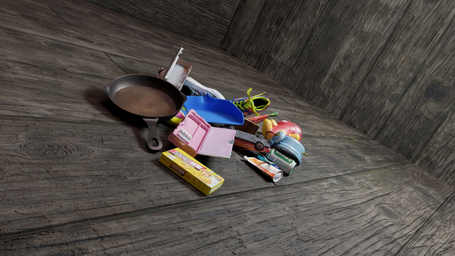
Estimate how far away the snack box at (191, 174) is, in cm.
79.8
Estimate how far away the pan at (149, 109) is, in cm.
95.0
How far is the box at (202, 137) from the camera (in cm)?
96.3
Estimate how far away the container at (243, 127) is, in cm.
125.3
